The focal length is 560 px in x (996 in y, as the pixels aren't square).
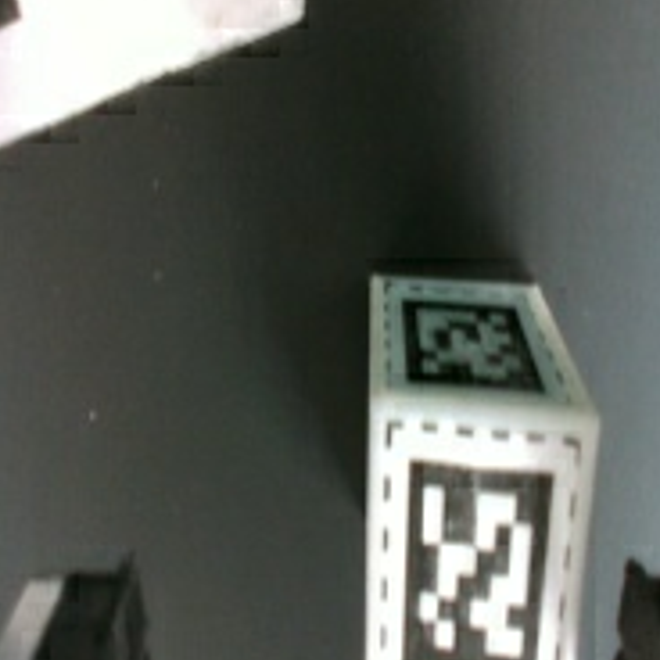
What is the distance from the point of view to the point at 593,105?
0.315 feet

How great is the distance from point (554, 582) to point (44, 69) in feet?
0.320

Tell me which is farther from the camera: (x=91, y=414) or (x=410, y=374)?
(x=91, y=414)

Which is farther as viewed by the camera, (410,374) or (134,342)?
(134,342)

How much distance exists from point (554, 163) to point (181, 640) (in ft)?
0.309

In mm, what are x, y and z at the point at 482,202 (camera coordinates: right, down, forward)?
(27, -13, 101)

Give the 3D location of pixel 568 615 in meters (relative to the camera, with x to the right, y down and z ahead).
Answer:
(0.034, 0.023, 0.081)

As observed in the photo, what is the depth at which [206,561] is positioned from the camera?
12.1cm

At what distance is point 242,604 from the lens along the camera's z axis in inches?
4.82

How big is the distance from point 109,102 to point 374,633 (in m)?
0.069

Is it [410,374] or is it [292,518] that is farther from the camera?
[292,518]

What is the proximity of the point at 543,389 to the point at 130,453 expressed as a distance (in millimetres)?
80

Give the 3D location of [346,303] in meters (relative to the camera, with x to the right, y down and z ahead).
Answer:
(0.003, -0.003, 0.107)

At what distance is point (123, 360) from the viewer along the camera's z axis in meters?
0.113

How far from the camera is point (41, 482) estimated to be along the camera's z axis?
0.120 meters

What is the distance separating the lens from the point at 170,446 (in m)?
0.116

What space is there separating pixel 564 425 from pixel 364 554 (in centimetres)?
5.2

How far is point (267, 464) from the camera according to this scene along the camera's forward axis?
4.53 inches

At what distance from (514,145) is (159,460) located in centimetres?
7.7

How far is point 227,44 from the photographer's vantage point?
0.325 ft

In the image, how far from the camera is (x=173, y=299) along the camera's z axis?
110 mm
